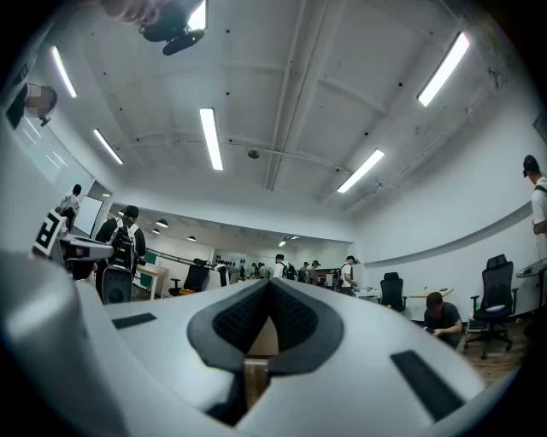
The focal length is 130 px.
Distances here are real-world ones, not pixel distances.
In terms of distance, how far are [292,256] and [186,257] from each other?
5086 millimetres

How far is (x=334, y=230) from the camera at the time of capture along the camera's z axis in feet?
11.756

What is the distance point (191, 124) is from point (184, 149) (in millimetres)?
948

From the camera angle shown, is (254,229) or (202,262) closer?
(202,262)

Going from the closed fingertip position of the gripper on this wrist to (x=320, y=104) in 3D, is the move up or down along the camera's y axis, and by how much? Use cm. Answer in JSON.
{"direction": "up", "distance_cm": 186.2}

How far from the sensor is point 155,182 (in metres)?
3.286

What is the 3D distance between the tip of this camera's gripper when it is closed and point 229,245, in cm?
601.1

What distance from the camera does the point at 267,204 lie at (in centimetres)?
356.3

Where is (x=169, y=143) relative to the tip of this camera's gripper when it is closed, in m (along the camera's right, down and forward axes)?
(-1.927, -1.420, 1.761)

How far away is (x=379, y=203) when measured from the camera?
2896 millimetres

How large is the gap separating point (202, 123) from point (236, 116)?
0.841 metres

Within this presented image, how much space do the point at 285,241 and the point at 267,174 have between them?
11.657ft

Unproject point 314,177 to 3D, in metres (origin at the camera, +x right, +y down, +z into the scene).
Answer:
(1.111, -1.012, 3.195)

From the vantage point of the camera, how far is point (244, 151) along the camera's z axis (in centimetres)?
277.1

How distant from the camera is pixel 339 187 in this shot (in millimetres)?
2455

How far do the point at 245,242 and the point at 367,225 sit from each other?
4833 millimetres

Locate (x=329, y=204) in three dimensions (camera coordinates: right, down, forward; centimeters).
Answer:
(184.9, -36.1, 389.4)

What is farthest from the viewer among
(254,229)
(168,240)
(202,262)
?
(168,240)

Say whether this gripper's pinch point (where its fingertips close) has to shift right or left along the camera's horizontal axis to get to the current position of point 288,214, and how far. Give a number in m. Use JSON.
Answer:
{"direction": "right", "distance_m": 0.475}

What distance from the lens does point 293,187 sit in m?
3.702

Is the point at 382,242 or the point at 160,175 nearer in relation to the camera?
the point at 382,242

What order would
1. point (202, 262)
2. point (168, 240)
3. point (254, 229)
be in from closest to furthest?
1. point (202, 262)
2. point (254, 229)
3. point (168, 240)

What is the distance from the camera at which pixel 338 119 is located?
1773 millimetres

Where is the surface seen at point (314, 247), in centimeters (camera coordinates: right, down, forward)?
(205.0, 153.3, 581.3)

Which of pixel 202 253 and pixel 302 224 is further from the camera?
pixel 202 253

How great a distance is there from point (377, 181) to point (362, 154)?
67.2cm

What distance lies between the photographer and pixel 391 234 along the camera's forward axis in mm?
2441
